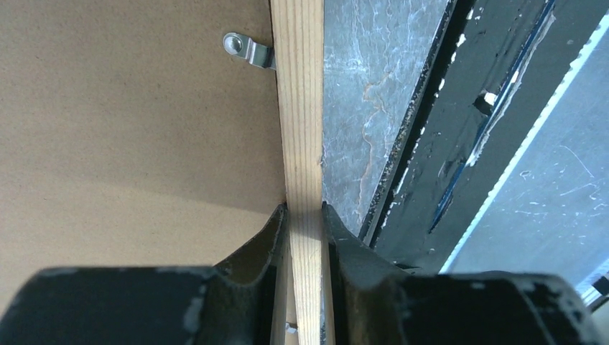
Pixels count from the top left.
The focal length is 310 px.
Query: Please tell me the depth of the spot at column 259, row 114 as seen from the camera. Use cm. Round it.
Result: ~13 cm
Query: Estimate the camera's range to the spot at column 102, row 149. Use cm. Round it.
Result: ~14 cm
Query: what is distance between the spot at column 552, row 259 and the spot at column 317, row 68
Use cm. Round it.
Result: ~56 cm
